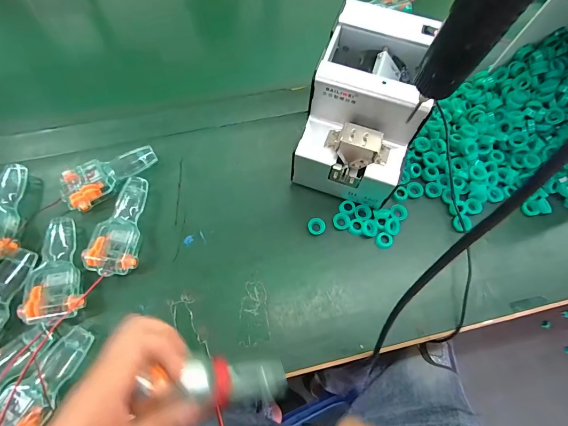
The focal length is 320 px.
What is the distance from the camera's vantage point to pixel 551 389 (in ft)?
3.378

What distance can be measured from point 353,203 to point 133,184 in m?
0.289

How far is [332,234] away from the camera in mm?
419

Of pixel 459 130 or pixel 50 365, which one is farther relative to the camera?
pixel 459 130

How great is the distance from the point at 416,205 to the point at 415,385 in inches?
11.88

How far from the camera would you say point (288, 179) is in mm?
450

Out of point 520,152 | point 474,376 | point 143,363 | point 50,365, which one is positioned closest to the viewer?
point 143,363

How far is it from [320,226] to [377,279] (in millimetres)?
97

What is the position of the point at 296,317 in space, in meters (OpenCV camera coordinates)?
(0.014, 0.124, 0.382)

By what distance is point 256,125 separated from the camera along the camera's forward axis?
1.574ft

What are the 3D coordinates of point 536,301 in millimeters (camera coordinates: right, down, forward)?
(309, 108, 395)

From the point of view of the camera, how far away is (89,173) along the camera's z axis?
0.420 m

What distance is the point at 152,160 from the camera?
1.457ft

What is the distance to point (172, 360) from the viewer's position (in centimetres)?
23.7

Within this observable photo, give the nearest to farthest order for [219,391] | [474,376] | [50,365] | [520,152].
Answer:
[219,391] < [50,365] < [520,152] < [474,376]

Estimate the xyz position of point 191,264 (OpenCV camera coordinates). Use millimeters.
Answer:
(-115, 64, 402)

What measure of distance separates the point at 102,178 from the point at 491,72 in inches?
23.30

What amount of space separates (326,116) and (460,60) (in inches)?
7.68

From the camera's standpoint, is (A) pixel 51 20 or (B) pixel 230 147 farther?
(A) pixel 51 20

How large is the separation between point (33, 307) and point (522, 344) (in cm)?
126.3

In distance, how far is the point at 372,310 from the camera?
1.254 feet

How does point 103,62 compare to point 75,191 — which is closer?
point 75,191

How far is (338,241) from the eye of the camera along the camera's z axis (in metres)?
0.416
